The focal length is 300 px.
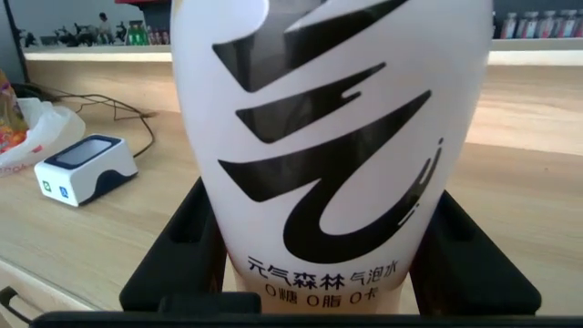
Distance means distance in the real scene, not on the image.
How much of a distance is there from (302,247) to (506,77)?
543mm

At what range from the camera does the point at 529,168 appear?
17.85 inches

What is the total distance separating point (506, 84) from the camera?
0.472 metres

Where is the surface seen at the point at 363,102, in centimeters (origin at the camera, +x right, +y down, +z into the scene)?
(1.3, -1.1, 5.3)

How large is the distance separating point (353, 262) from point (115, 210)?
0.458m

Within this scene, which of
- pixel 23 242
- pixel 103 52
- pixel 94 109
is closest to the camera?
pixel 23 242

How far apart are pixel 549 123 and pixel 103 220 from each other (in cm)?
69.2

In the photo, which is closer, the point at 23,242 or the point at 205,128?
the point at 205,128

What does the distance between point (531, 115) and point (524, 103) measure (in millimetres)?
24

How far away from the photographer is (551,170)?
0.442m

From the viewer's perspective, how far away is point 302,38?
1.86 inches

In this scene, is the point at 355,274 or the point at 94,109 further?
the point at 94,109

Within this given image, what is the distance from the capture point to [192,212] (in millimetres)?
92

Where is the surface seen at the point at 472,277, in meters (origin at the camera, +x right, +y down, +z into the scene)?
(0.042, 0.026, 0.069)

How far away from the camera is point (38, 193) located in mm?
496

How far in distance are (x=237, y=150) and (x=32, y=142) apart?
713 mm

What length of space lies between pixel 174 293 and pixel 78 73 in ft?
3.712

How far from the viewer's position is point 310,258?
2.84 inches

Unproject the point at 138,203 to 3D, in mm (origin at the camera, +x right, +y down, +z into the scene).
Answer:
(-229, 59, 448)

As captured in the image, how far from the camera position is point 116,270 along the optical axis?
334 millimetres

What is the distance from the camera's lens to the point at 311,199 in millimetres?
63

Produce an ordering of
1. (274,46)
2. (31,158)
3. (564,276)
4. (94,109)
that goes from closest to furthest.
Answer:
(274,46), (564,276), (31,158), (94,109)

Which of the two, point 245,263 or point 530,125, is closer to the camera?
point 245,263
